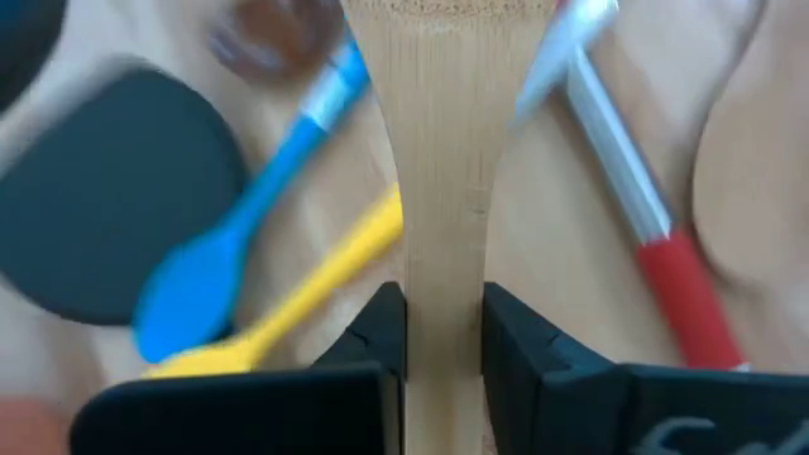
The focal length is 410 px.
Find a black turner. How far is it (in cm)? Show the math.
Location: (114, 201)
Edge pixels: (27, 295), (200, 97)
Size in pixels = sqrt((200 - 27)**2 + (295 - 97)**2) = 263 px
Physical size ~ 12.6 cm
Distance from the camera = focal length * physical size / size in pixels = 410 * 12.6 / 263 = 19.6 cm
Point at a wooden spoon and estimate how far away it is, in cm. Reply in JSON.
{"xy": [441, 164], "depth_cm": 8.9}
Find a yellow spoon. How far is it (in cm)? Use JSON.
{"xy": [304, 291], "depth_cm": 17.8}
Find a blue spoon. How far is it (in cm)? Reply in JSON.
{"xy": [223, 258], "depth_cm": 18.9}
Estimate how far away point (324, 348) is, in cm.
19.8
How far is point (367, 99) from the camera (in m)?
0.212
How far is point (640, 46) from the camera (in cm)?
19.8
